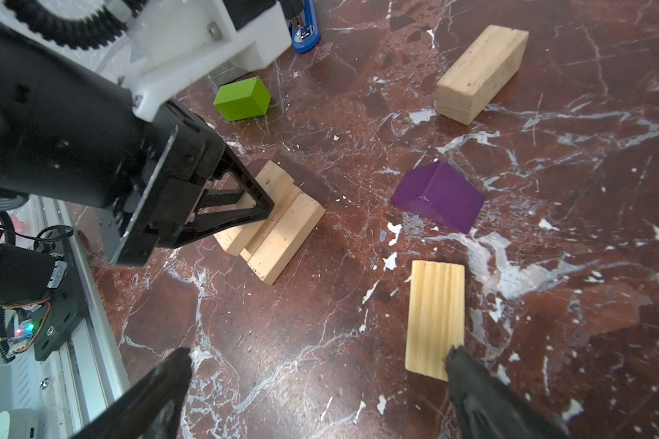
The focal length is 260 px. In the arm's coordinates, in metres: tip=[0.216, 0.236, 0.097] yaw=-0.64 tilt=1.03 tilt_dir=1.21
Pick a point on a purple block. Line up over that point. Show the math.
Purple block: at (435, 193)
Where the gripper would land: (369, 361)
Error right in the image ≈ 0.059 m
Error up in the image ≈ 0.089 m
Image right, in the arm's axes = (cos(yaw), sin(yaw)) = (cos(-0.64), sin(-0.64)) = (0.802, -0.597)
Image up, in the arm's axes = (-sin(yaw), cos(yaw)) = (0.597, 0.802)
Move = error right × image right + error up × image up = 0.059 × (0.802, -0.597) + 0.089 × (0.597, 0.802) = (0.100, 0.036) m
Target = tip + move = (0.216, 0.236) + (0.100, 0.036) = (0.316, 0.272) m
Distance to move = √(0.100² + 0.036²) = 0.106 m
Lined up before moving (within 0.02 m)? 0.106 ≥ 0.02, so no
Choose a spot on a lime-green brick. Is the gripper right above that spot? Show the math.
Lime-green brick: at (242, 98)
Where the gripper would land: (369, 361)
Error right in the image ≈ -0.114 m
Error up in the image ≈ 0.252 m
Image right, in the arm's axes = (cos(yaw), sin(yaw)) = (cos(-0.64), sin(-0.64)) = (0.802, -0.597)
Image up, in the arm's axes = (-sin(yaw), cos(yaw)) = (0.597, 0.802)
Move = error right × image right + error up × image up = -0.114 × (0.802, -0.597) + 0.252 × (0.597, 0.802) = (0.059, 0.270) m
Target = tip + move = (0.216, 0.236) + (0.059, 0.270) = (0.275, 0.506) m
Distance to move = √(0.059² + 0.270²) = 0.276 m
Lined up (within 0.02 m)? 0.276 ≥ 0.02, so no
